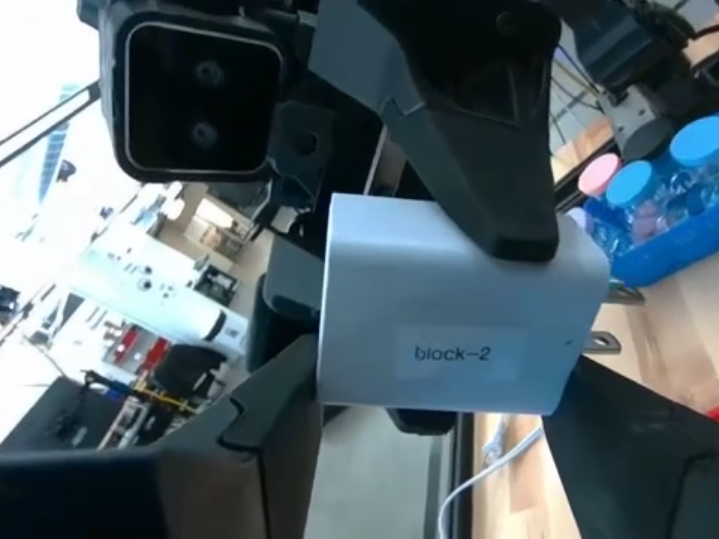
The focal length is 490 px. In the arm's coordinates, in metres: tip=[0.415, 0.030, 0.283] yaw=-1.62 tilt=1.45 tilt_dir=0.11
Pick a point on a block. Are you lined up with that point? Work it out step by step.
Block: at (349, 381)
Where the gripper would land if it went straight down: right of the picture
Error right in the picture ≈ -0.002 m
Error up in the picture ≈ -0.019 m
Picture right, in the arm's axes = (cos(yaw), sin(yaw)) = (cos(-1.62), sin(-1.62)) = (-0.049, -0.999)
Picture up, in the arm's axes = (-sin(yaw), cos(yaw)) = (0.999, -0.049)
Move = error right · picture right + error up · picture up = -0.002 · (-0.049, -0.999) + (-0.019) · (0.999, -0.049) = (-0.019, 0.003) m
Goal = tip + move = (0.415, 0.030) + (-0.019, 0.003) = (0.396, 0.033) m
Distance to move = √((-0.019)² + 0.003²) = 0.019 m
Lined up (within 0.02 m)? 0.019 < 0.02, so yes
